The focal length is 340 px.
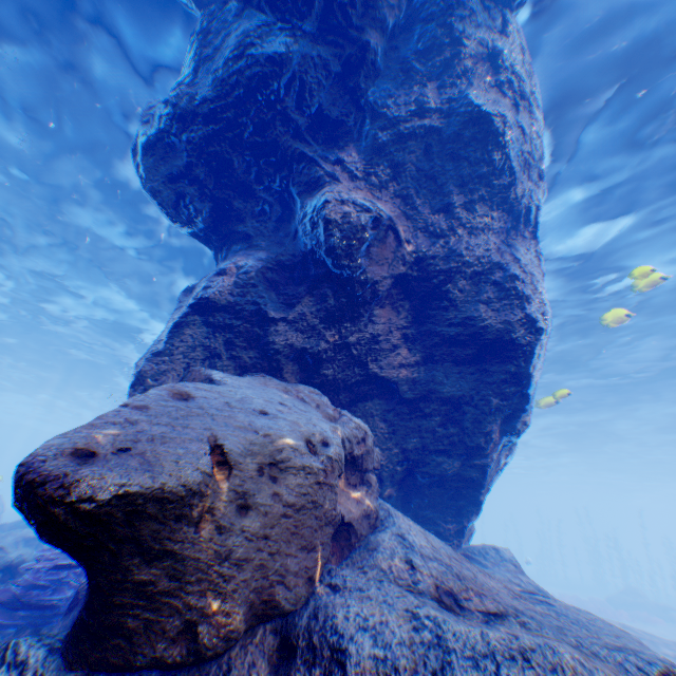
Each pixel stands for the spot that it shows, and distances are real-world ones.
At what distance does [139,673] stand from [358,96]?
6.63 m

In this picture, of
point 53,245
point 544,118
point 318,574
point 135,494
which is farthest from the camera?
point 53,245

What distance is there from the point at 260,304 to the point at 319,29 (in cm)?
400

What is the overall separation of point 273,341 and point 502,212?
14.5 ft

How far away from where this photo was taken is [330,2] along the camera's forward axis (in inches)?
177

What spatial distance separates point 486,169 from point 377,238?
90.7 inches

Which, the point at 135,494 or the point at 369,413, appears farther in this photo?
the point at 369,413

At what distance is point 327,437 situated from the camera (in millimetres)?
3295

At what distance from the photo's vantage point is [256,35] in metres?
4.61

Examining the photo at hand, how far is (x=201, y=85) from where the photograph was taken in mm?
4887

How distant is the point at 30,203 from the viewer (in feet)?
39.7

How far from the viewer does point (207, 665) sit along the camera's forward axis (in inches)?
76.6

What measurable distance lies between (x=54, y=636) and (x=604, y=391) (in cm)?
2677

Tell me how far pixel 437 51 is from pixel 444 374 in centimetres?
507

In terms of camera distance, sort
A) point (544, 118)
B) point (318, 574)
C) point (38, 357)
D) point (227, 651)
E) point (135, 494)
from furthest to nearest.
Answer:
1. point (38, 357)
2. point (544, 118)
3. point (318, 574)
4. point (227, 651)
5. point (135, 494)

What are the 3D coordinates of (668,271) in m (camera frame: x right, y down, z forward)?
(11.60, -2.32, 11.88)

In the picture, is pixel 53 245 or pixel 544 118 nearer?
pixel 544 118

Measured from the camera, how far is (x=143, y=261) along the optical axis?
14.4m

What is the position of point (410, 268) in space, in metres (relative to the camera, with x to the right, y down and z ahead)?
(1.14, -1.09, 5.32)

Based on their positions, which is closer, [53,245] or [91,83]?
[91,83]

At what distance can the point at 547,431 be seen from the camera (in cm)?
3009

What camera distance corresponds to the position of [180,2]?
21.5 ft

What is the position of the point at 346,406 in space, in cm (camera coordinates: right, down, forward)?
(15, 111, 550)
